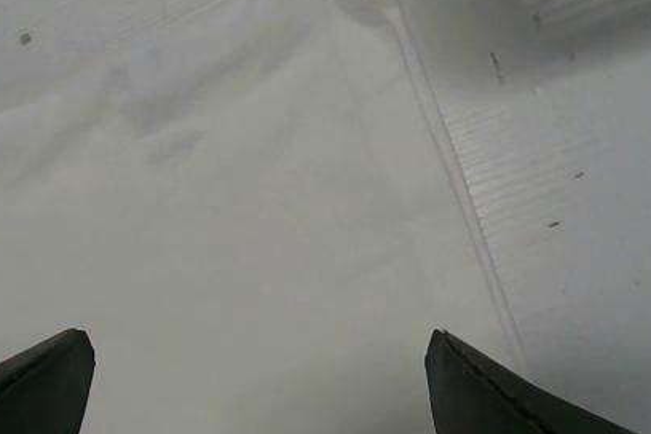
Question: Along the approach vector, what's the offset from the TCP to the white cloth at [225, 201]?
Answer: 13 centimeters forward.

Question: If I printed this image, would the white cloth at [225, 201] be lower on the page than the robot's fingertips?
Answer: No.

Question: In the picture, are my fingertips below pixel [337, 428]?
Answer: No.

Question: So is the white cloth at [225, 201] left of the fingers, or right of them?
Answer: Left, no doubt.

